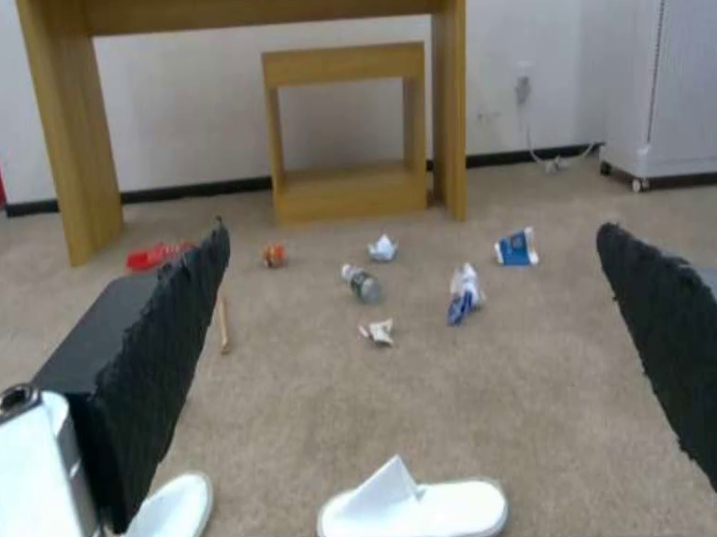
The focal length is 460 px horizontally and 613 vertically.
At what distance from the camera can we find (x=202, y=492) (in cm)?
69.3

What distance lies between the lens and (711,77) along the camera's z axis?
5.265 ft

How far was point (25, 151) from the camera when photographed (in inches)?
79.09

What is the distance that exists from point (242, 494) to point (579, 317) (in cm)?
80.0

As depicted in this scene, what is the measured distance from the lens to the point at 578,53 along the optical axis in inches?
83.53

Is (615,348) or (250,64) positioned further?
(250,64)

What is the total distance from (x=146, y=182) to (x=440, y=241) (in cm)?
141.3

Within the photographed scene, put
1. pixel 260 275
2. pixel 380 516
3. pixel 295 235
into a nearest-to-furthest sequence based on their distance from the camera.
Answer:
1. pixel 380 516
2. pixel 260 275
3. pixel 295 235

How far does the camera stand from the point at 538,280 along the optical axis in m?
1.22

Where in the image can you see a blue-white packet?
[517, 246]

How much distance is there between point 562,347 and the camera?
0.96 meters

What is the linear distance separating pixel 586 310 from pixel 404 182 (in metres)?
0.83

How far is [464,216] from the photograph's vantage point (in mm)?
1617

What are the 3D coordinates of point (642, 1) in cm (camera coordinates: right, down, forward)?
(107.6, -75.9, 160.7)

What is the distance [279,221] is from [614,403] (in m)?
1.24

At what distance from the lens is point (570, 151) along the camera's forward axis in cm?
224.5

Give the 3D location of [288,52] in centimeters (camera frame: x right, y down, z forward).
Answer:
(-24.5, -57.1, 156.8)

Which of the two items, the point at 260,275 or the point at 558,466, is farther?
the point at 260,275
